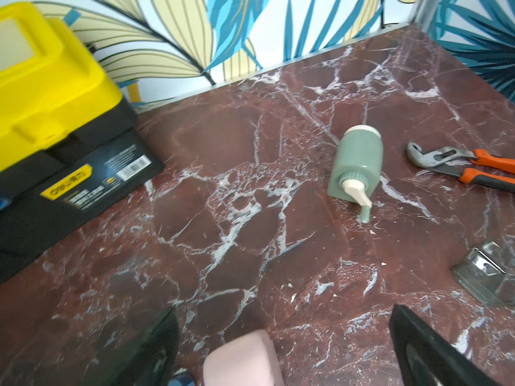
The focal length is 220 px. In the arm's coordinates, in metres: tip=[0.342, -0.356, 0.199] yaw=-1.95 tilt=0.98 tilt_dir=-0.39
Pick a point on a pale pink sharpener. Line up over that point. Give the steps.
Pale pink sharpener: at (240, 357)
Spot straight below the gripper: (284, 318)
Offset right in the picture ≈ -0.037 m
Offset up in the picture ≈ -0.027 m
Picture right, in the arm's axes = (cos(yaw), sin(yaw)) = (cos(-1.95), sin(-1.95)) = (-0.370, -0.929)
Picture up, in the arm's axes = (-sin(yaw), cos(yaw)) = (0.929, -0.370)
Move = offset right · picture right + offset up · picture up = -0.037 · (-0.370, -0.929) + (-0.027) · (0.929, -0.370) = (-0.011, 0.044) m
Goal = tip + move = (0.342, -0.356) + (-0.011, 0.044) = (0.331, -0.312) m
Distance to move = √((-0.011)² + 0.044²) = 0.045 m
Lined up before the move (within 0.02 m)? 0.045 ≥ 0.02, so no
